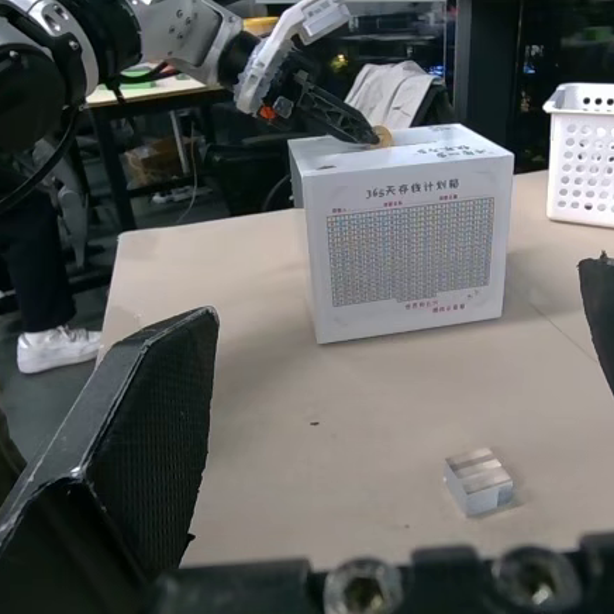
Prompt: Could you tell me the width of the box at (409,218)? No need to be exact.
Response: approximately 153 millimetres

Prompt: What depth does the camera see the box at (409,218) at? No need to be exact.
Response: approximately 416 millimetres

